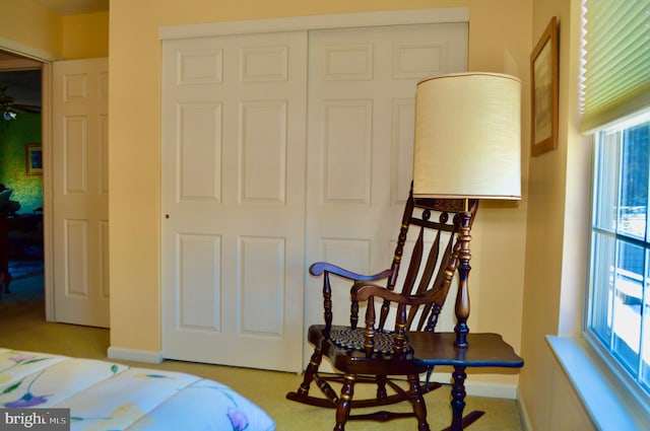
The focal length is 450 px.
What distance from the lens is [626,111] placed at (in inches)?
40.0

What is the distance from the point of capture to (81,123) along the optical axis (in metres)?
3.45

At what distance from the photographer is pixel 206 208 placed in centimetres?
270

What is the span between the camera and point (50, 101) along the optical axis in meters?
3.48

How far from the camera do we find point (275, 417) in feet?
6.95

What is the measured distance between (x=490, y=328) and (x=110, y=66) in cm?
270

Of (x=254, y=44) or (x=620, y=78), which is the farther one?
(x=254, y=44)

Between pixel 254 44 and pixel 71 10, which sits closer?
pixel 254 44

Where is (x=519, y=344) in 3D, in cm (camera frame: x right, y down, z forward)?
(101, 67, 232)

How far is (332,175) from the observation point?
8.27 ft

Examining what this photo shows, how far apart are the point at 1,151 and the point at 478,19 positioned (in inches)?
288

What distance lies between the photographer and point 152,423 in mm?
913

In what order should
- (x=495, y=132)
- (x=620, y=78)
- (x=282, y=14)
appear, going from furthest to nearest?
(x=282, y=14) → (x=495, y=132) → (x=620, y=78)

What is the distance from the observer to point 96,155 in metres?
3.43

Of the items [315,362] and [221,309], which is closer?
[315,362]

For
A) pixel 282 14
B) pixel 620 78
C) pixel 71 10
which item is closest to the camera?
pixel 620 78

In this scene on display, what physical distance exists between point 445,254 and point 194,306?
1.58 m

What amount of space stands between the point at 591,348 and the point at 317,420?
126cm

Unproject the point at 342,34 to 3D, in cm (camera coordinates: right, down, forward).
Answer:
(10, -100, 248)

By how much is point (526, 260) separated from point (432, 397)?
2.84 feet

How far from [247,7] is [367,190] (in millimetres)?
1254

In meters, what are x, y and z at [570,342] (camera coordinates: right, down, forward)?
(0.78, 0.40, 1.42)

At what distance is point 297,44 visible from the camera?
2512 mm
